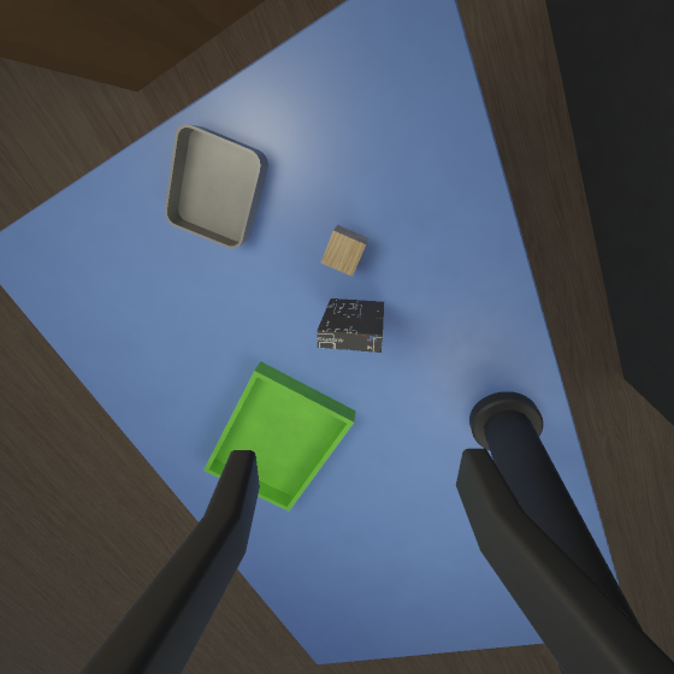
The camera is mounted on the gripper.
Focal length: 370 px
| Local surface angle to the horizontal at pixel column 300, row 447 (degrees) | 0 |
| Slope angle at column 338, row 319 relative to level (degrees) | 90 |
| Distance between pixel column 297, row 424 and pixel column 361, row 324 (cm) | 23.2 |
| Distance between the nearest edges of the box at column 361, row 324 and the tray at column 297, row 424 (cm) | 11.5 |
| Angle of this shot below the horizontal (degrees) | 63 |
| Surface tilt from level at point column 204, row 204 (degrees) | 0 |
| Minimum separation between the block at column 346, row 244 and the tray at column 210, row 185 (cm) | 9.2 |
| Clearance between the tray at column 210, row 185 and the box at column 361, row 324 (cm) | 12.0 |
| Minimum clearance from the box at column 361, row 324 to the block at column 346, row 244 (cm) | 4.1 |
